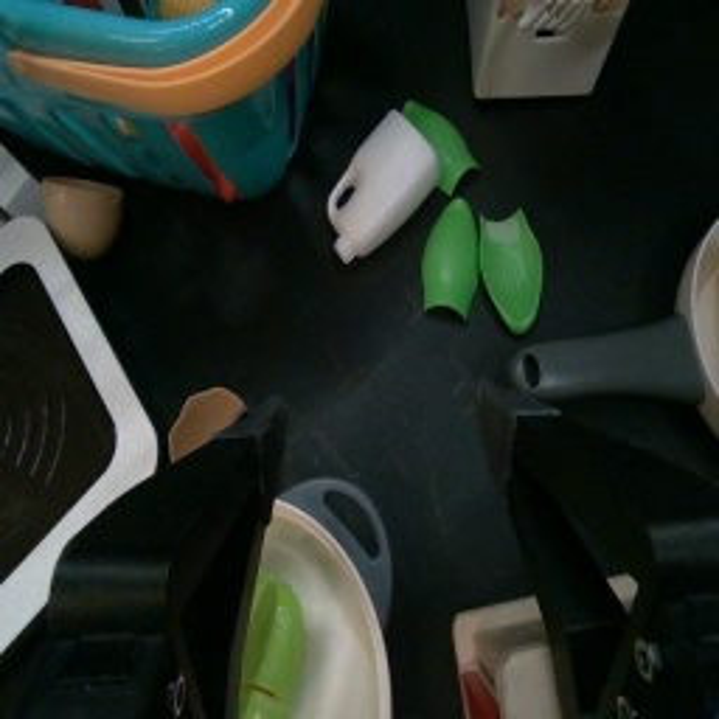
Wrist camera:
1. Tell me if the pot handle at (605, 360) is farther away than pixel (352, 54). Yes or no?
No.
